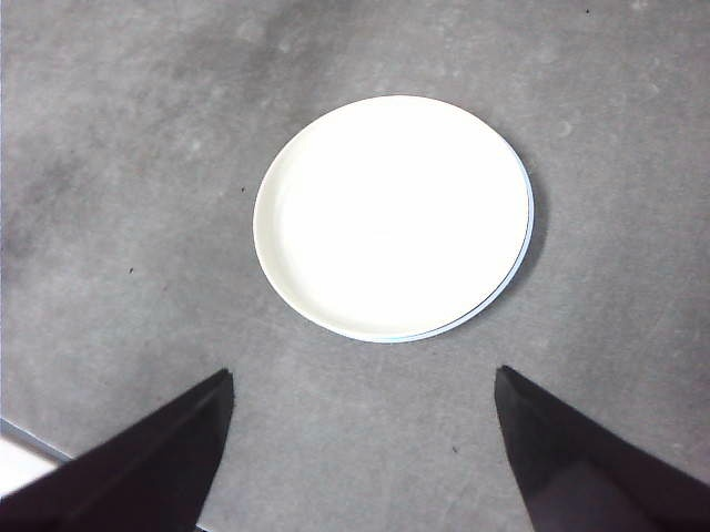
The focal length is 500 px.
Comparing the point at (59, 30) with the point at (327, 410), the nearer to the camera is the point at (327, 410).
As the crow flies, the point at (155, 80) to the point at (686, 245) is 52.4 cm.
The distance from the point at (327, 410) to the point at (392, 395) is 4.7 cm.
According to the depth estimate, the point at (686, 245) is 34.3 cm from the camera.
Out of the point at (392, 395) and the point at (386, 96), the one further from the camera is the point at (386, 96).
